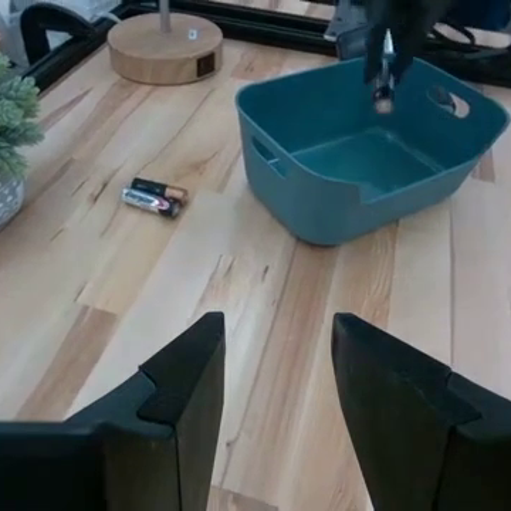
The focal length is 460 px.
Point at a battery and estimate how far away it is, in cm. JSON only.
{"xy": [163, 206], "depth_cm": 37.8}
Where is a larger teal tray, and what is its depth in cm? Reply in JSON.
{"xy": [349, 168], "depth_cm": 43.5}
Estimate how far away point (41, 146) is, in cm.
44.2
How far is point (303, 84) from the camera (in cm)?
40.6
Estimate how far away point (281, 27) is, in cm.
62.6
